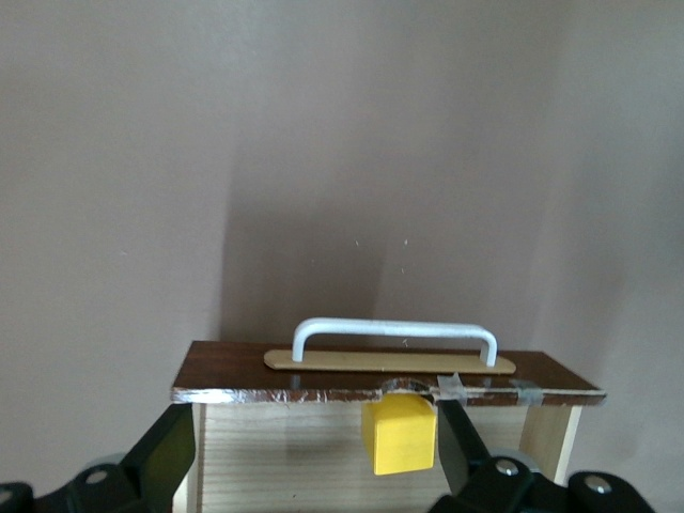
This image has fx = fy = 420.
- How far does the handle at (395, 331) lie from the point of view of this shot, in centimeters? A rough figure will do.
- About 31 centimeters.
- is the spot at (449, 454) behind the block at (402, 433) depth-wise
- No.
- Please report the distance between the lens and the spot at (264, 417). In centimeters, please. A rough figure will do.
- About 34 centimeters.
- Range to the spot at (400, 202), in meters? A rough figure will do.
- About 0.44 meters.
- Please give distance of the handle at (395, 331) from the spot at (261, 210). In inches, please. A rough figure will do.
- About 8 inches.
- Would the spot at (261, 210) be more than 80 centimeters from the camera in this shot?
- No.
